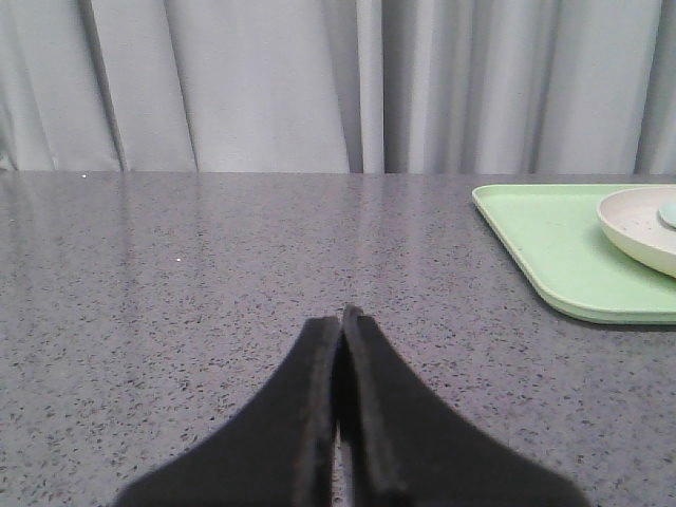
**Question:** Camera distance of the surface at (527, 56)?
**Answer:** 617 mm

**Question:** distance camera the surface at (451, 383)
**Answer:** 258 mm

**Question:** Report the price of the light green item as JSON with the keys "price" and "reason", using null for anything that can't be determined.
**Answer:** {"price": null, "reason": "The photo doesn't show what it cost."}

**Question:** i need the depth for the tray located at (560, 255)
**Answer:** 403 mm

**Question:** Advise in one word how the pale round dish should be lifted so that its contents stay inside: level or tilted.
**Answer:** Level

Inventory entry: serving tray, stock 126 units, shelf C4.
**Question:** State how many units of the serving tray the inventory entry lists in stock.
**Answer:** 126 units

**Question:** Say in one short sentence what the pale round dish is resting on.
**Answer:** The pale round dish is resting on the green tray.

